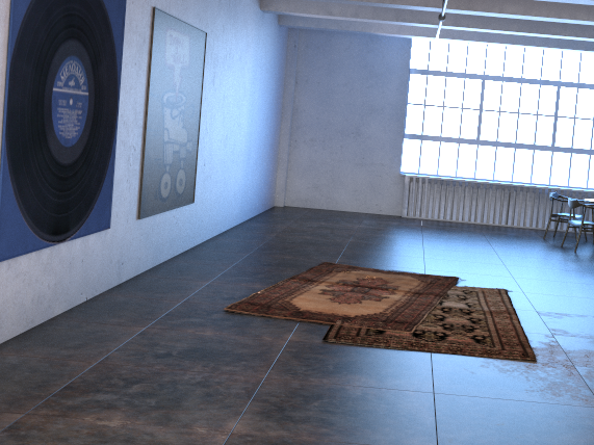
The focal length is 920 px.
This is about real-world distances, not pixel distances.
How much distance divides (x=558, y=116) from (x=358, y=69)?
13.6ft

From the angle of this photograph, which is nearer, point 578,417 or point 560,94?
point 578,417

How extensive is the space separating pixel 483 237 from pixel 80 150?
9.48m

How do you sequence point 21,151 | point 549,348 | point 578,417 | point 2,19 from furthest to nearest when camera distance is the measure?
point 549,348 → point 21,151 → point 2,19 → point 578,417

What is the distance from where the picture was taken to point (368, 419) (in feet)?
17.6

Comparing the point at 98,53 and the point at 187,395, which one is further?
the point at 98,53

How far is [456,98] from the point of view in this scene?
1833 cm

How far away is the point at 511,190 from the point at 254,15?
659 cm

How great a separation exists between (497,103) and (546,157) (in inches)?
58.4

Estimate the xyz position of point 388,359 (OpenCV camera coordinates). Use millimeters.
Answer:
(677, 1005, 6788)

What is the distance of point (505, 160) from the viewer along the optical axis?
18.3 metres

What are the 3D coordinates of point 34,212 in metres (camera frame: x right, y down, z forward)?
(-1.87, -0.08, 6.88)

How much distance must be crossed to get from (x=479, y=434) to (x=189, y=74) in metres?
6.76

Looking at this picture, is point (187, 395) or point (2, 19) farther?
point (2, 19)

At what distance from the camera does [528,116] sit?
59.7ft

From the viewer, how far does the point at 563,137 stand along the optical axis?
18.1 meters

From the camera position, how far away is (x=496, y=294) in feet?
31.9

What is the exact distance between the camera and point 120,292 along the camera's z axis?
864 centimetres

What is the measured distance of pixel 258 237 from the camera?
13.4 m

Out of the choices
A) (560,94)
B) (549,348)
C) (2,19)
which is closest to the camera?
(2,19)

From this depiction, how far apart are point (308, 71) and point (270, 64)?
2.12 m

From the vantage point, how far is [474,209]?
18.2 meters

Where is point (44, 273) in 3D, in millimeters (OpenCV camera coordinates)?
(-1882, 381, 7206)
